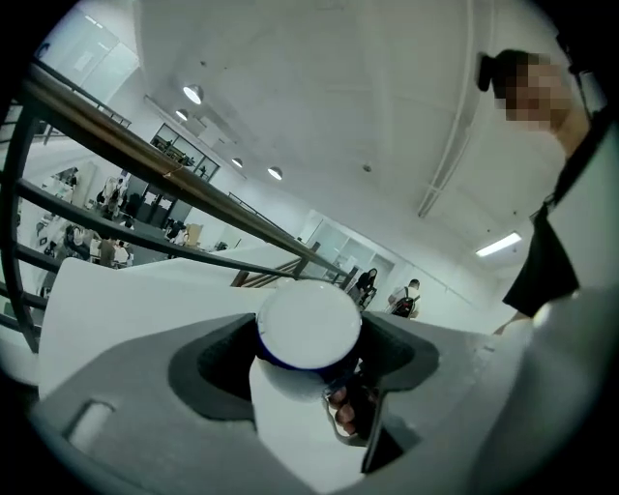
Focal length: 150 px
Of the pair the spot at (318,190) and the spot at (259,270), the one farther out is the spot at (318,190).
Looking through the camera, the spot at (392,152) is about 251 centimeters away.
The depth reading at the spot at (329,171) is 440 centimeters.
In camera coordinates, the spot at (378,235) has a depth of 389 centimeters.
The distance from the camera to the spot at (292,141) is 387 centimeters.
